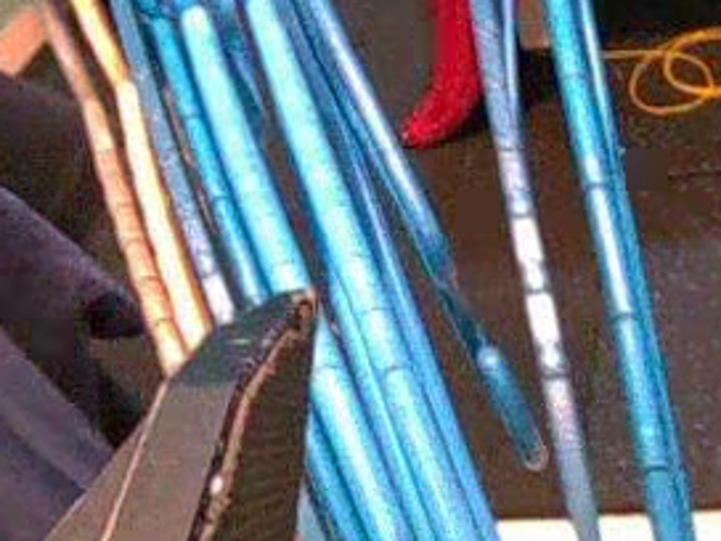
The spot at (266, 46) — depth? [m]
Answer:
0.18
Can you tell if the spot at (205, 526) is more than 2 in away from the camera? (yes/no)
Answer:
yes
